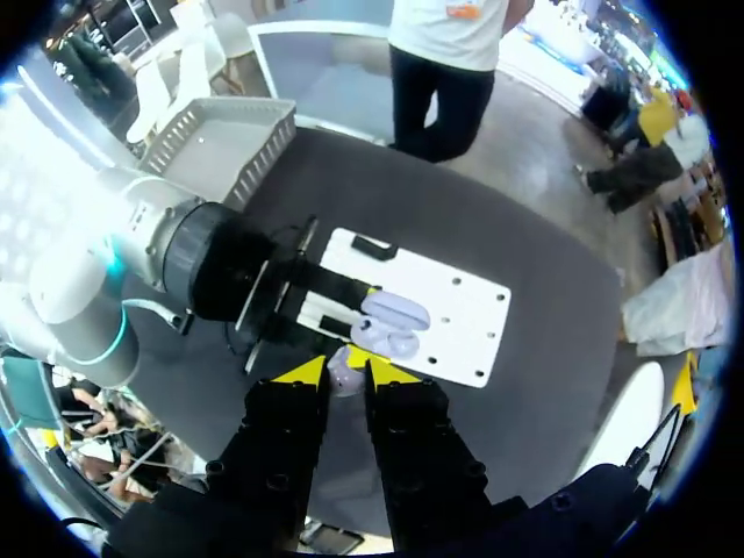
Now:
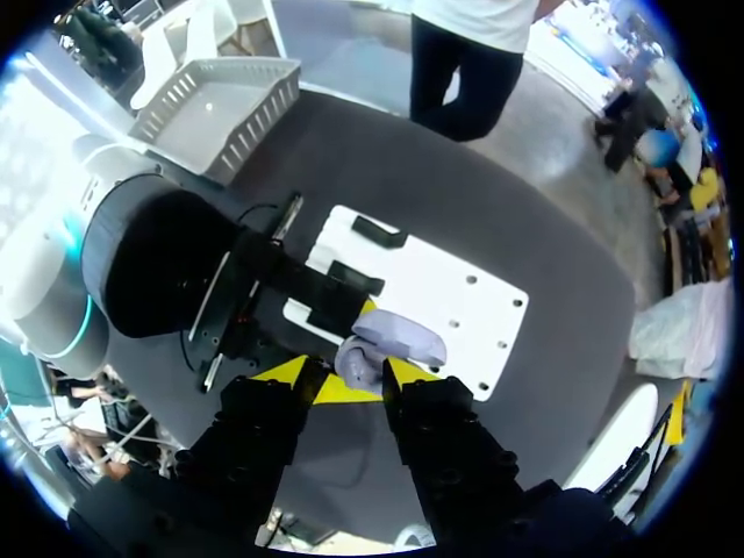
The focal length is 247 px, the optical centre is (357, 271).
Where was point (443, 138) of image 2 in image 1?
[425, 162]
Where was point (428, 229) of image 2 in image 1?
[417, 241]
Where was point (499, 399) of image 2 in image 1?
[495, 385]
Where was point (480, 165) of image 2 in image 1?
[460, 183]
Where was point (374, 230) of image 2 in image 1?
[370, 247]
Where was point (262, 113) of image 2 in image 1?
[265, 150]
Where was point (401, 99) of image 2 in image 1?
[385, 124]
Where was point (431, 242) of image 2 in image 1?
[419, 252]
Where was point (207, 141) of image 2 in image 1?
[217, 176]
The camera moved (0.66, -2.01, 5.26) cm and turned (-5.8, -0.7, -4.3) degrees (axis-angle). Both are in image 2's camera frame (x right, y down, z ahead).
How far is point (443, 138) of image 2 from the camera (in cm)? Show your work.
Match in image 1: (425, 162)
Lens distortion: too large to triangulate
Depth ≈ 32.5 cm
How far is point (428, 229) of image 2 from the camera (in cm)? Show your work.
Match in image 1: (417, 241)
Lens distortion: small
Without the rotation = (417, 241) rotated by (5.8, 0.7, 4.3) degrees = (424, 220)
Disparity in y = 220 - 229 = -9 px, too small to triangulate
Depth ≈ 30.5 cm
